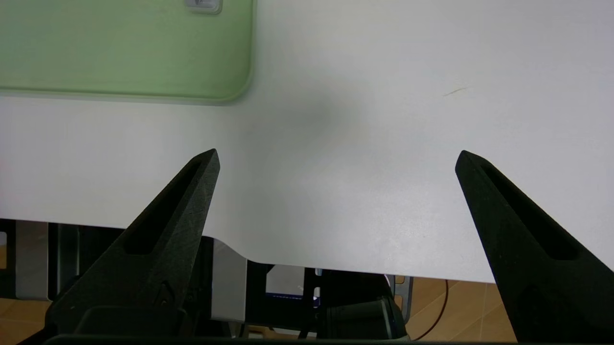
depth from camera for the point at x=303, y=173 ~32 centimetres
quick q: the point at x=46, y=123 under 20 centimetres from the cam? no
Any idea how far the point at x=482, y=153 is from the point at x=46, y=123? ~46 centimetres
